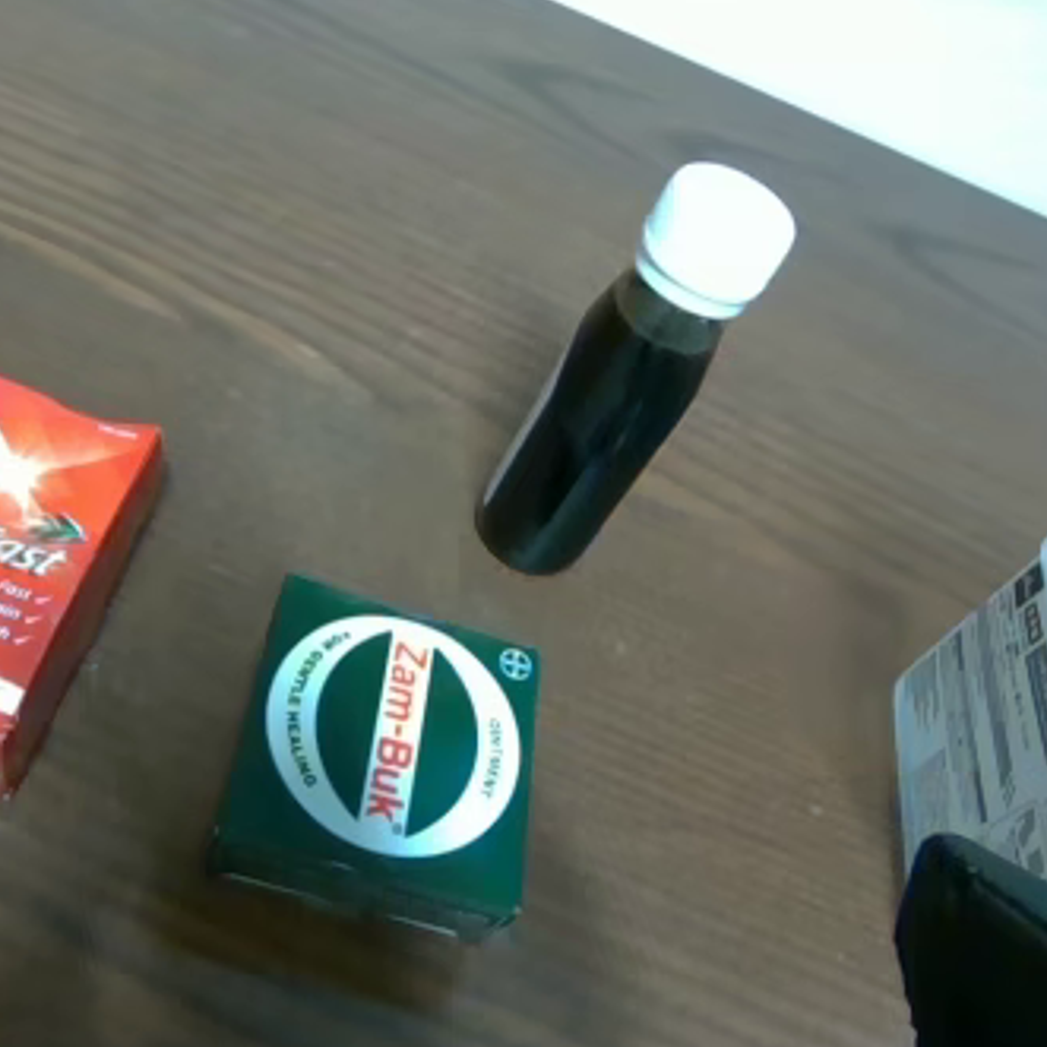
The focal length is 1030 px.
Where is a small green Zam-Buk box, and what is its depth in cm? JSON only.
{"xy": [371, 827], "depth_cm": 20.3}
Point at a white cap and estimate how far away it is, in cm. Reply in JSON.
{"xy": [716, 229], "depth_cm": 21.8}
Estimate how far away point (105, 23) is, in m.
0.399
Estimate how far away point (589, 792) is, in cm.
25.1
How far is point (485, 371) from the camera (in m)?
0.336
